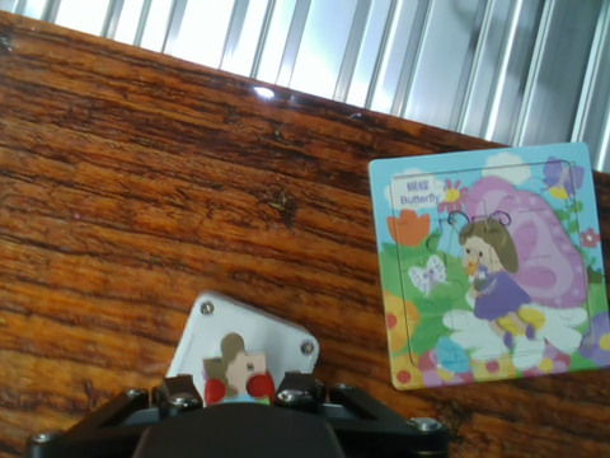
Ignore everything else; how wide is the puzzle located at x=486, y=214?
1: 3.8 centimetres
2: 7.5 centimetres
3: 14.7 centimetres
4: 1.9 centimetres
3
